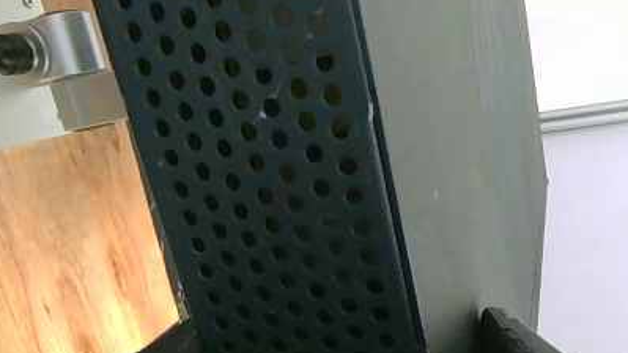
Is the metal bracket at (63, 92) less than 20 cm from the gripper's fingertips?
No
